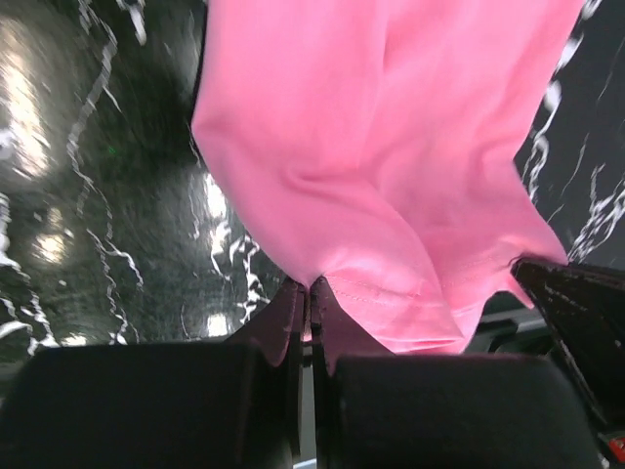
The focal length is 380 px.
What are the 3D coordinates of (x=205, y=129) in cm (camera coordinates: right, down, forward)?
(-4.8, -4.8, 16.7)

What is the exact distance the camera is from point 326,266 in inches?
5.74

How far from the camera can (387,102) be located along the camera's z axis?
0.204 meters

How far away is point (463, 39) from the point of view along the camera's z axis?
0.209 meters

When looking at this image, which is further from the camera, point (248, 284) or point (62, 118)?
point (248, 284)

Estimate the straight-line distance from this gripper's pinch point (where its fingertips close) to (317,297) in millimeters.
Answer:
31

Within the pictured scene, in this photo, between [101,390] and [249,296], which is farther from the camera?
[249,296]

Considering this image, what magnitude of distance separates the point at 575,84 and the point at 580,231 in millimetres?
145

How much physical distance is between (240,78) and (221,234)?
0.090 meters

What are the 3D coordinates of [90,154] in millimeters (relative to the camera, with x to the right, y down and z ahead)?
(-106, -39, 179)

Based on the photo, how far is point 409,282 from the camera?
16.9 centimetres

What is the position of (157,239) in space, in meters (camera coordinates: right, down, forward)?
(-0.086, 0.001, 0.210)

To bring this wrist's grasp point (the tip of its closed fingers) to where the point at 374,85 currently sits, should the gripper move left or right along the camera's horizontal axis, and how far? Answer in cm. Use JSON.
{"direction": "right", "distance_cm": 3.2}

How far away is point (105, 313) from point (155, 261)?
4.3 cm

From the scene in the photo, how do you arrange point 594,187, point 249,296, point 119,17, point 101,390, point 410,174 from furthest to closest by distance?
1. point 594,187
2. point 249,296
3. point 410,174
4. point 119,17
5. point 101,390

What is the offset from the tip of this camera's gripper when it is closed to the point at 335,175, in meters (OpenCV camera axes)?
(0.013, -0.051, 0.041)

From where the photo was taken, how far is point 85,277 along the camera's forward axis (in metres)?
0.205

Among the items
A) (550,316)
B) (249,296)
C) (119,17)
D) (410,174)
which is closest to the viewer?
(119,17)

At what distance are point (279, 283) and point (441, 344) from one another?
4.45 inches

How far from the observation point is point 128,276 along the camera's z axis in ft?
0.698

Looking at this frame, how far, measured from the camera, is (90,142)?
0.177 m

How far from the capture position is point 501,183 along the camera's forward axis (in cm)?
23.8

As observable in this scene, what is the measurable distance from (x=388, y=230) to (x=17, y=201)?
0.574 ft

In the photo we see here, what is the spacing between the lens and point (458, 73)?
217 mm

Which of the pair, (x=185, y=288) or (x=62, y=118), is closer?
(x=62, y=118)

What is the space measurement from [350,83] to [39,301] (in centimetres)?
19.8

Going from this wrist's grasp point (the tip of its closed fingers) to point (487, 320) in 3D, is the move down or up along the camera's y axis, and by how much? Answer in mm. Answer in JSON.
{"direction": "down", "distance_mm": 60}
